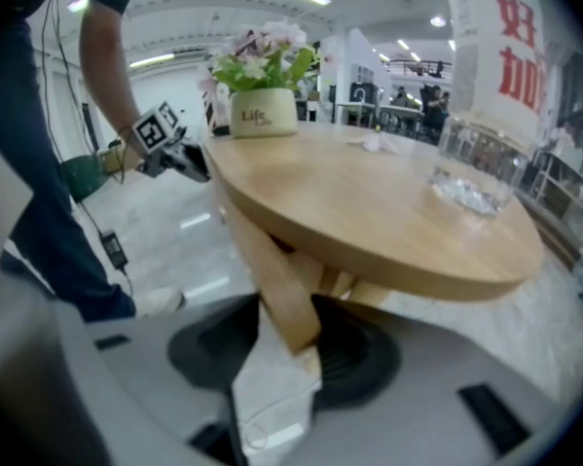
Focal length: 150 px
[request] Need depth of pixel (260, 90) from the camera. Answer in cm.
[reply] 18.1
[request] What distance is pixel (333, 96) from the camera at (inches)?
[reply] 120.3
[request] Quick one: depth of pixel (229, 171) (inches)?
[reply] 4.2
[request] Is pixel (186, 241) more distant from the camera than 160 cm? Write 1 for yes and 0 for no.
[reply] 0
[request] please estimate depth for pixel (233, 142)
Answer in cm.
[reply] 20.3
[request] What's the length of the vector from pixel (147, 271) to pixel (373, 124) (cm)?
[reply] 421.5
